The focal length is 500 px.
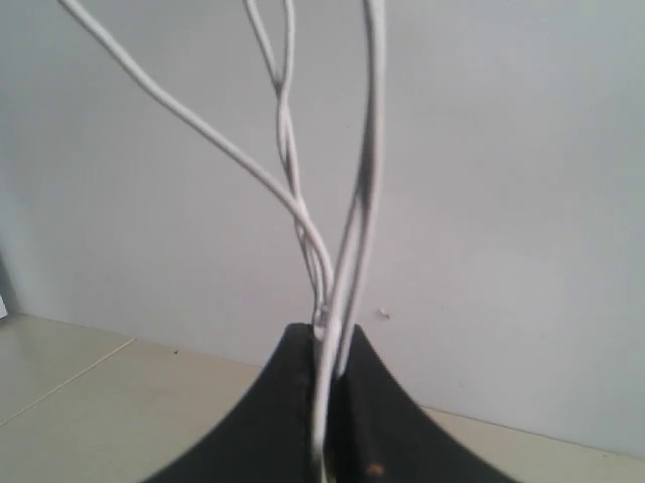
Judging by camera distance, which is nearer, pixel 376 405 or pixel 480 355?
pixel 376 405

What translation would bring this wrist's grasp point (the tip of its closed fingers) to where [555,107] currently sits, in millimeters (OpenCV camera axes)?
(199, -129, 305)

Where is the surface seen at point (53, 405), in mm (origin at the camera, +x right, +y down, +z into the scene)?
(-400, 275, 752)

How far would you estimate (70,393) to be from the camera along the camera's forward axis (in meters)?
0.77

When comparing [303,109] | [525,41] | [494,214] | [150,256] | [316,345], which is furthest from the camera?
[150,256]

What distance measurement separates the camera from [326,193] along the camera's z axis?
57.6 cm

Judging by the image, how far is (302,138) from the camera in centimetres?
56.5

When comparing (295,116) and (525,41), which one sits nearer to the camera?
(525,41)

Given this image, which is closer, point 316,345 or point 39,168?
point 316,345

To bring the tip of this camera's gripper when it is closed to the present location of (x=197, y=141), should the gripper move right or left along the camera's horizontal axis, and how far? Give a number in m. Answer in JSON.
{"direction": "left", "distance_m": 0.163}

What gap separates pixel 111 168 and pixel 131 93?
141 mm

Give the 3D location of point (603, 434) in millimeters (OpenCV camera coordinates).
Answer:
(289, 218, 513)

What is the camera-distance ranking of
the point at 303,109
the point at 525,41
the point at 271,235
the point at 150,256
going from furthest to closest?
the point at 150,256
the point at 271,235
the point at 303,109
the point at 525,41

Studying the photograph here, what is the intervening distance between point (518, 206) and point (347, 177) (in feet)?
0.59

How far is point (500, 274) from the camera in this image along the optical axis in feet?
1.66

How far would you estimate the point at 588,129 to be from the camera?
16.48 inches

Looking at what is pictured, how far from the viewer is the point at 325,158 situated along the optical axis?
559 mm

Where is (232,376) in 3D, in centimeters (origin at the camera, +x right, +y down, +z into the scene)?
(-13.3, 23.3, 74.9)

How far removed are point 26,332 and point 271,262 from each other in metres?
0.65

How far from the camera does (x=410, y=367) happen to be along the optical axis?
0.61m

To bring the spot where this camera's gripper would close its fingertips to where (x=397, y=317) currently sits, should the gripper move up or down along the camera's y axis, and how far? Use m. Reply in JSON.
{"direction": "down", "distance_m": 0.082}

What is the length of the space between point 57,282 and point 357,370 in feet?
3.41

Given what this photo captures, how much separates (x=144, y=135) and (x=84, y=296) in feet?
1.36

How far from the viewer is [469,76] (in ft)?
1.48

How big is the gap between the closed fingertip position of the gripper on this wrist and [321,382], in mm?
21

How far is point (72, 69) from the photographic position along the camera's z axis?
73.0 centimetres

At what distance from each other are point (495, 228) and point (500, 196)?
1.35 inches
